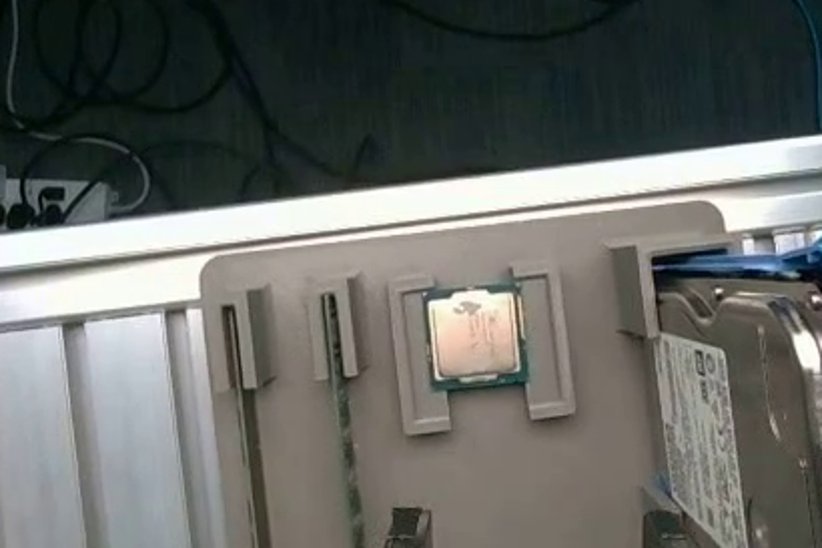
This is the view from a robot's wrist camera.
The processor chip at (476, 322) measures 3.5 cm across.
The processor chip at (476, 322) lies at roughly 29.8 cm from the camera.
